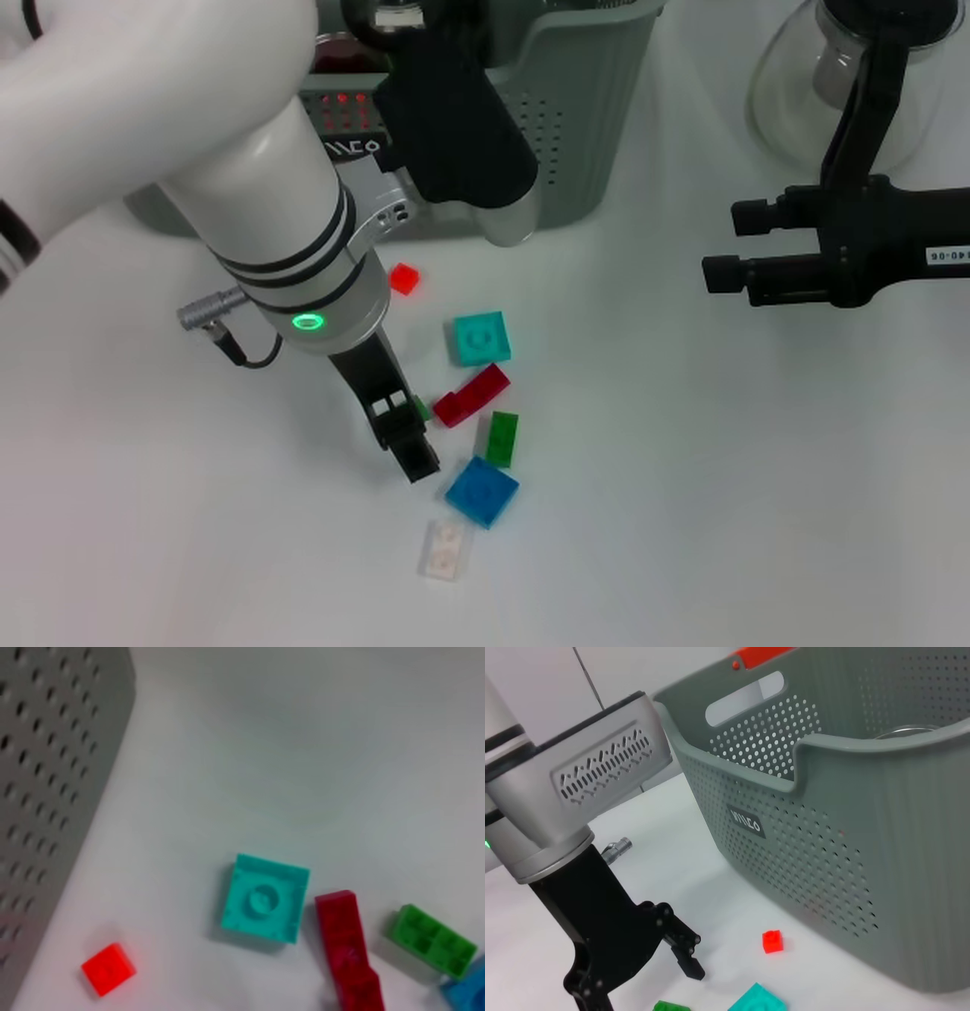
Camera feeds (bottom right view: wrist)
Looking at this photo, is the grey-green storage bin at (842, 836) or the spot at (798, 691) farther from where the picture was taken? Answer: the spot at (798, 691)
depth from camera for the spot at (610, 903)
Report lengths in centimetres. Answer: 29.5 centimetres
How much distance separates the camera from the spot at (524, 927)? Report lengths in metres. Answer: 0.547 metres
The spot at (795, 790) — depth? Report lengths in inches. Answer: 10.8 inches
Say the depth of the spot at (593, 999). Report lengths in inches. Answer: 11.4 inches
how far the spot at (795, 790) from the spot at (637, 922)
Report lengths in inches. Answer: 5.4 inches
